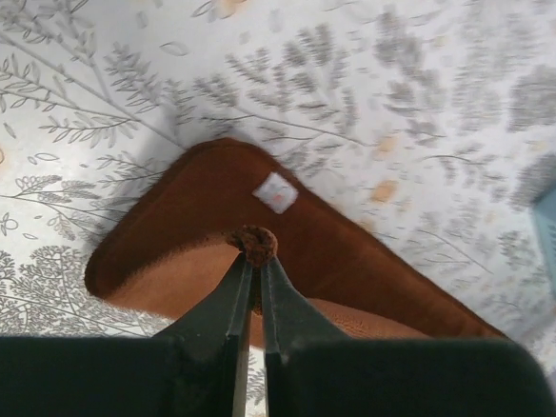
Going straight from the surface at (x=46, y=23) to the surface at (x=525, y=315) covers 60.6 centimetres.
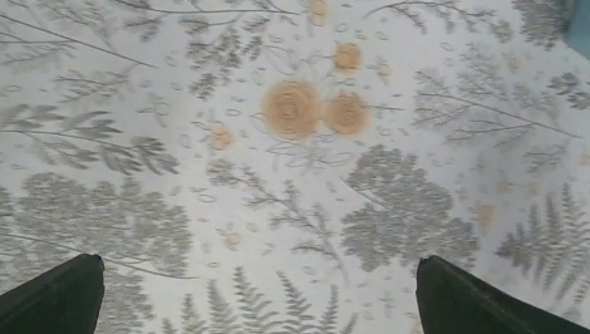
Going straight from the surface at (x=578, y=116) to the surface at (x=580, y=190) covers 6.2 centimetres.
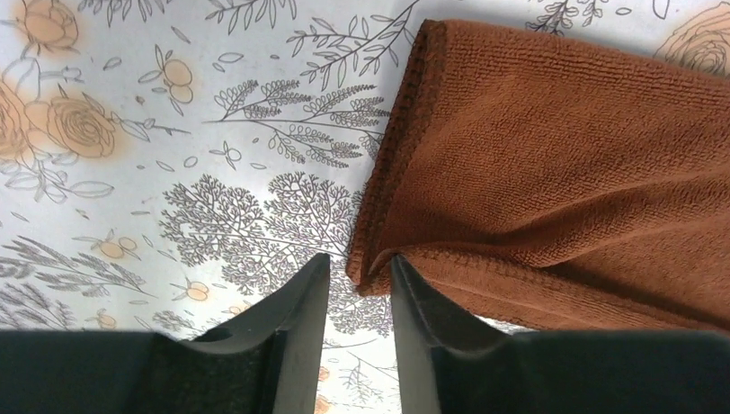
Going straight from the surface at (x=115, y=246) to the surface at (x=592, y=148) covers 22.2 centimetres.
